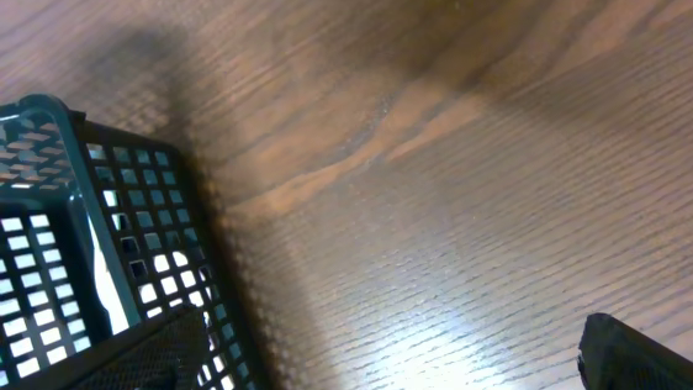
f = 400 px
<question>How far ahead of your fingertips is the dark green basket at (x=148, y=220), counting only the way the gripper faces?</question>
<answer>About 4.4in along the axis.</answer>
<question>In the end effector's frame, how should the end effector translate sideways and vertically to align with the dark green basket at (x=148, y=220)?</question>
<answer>It's 5.0in to the left and 1.1in down in the gripper's frame.</answer>
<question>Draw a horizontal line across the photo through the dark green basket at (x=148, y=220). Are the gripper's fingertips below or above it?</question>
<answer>In the photo, the gripper's fingertips are below the dark green basket at (x=148, y=220).</answer>
